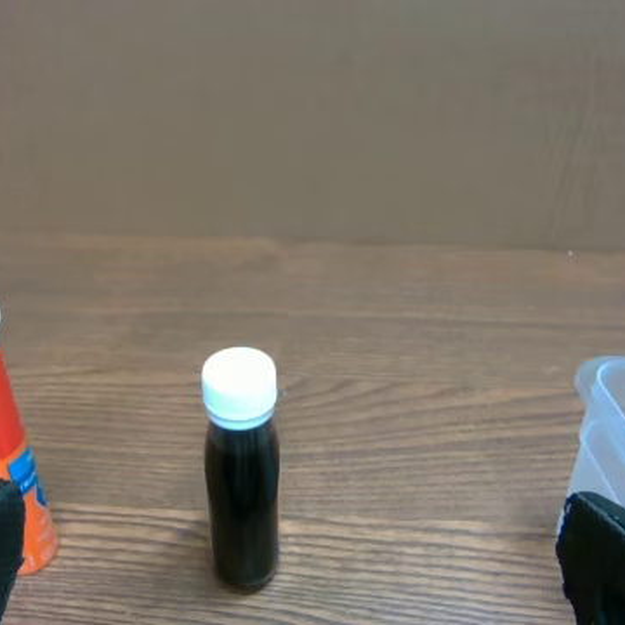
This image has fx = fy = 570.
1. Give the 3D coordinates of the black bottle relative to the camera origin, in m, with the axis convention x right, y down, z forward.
(-0.018, 0.060, 0.220)
